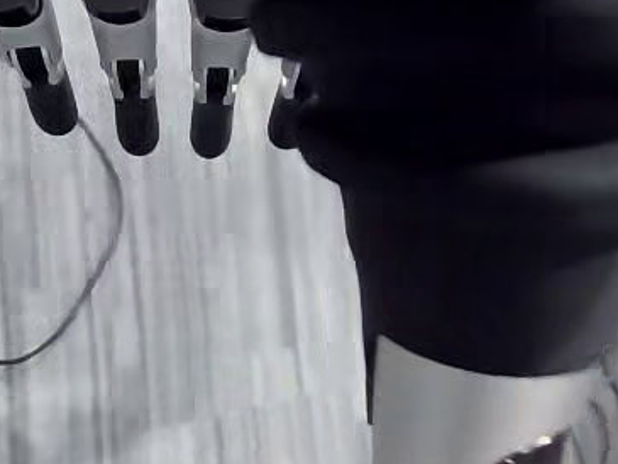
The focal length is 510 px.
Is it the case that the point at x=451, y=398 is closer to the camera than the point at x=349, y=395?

Yes.

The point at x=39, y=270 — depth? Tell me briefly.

About 60.1 centimetres from the camera.

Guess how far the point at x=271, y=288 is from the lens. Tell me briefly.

The camera is 85.9 centimetres from the point at x=271, y=288.

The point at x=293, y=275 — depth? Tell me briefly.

That's 89.6 centimetres.

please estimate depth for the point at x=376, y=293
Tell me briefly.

I'd say 7.4 centimetres.

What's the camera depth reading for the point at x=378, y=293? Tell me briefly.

7.4 centimetres or so.

